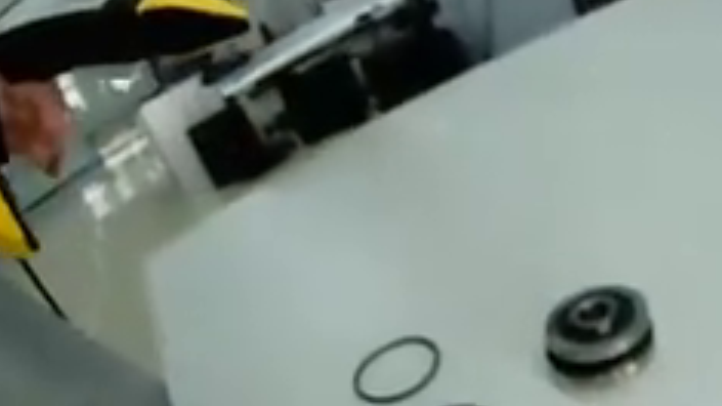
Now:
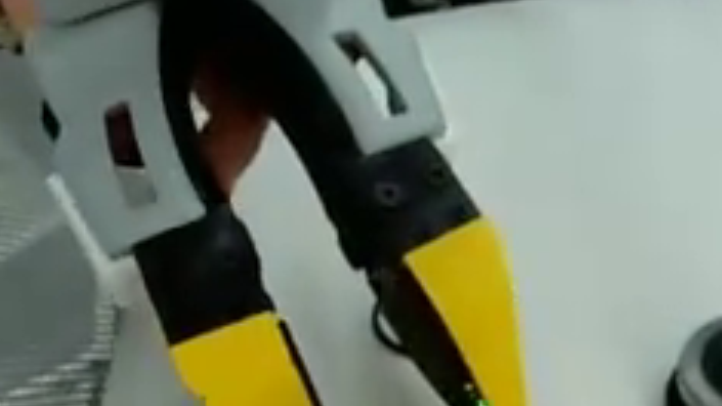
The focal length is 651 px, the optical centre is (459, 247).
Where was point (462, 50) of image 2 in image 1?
[337, 186]
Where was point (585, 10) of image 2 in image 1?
[425, 111]
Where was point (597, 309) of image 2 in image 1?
[494, 329]
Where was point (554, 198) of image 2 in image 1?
[444, 272]
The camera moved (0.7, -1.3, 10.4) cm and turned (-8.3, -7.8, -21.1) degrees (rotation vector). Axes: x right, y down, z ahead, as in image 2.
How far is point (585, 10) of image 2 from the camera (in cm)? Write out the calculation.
Match in image 1: (425, 111)
Lens distortion: too large to triangulate
Depth by eye ≈ 54.4 cm
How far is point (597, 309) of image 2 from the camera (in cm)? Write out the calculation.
Match in image 1: (494, 329)
Lens distortion: small
Corrected for the turn = (494, 329) rotated by (8.3, 7.8, 21.1) degrees = (566, 260)
Parallax in y = 260 − 309 = -49 px
Pixels from centre = 260 − 247 = 13 px
Depth = (focal length × move down − pixels from centre × move ahead) / parallax = (651 × (-1.3) − 13 × 10.4) / (-49) = (-846.3 − 135.2) / (-49) = -981.5 / (-49) = 20.0 cm
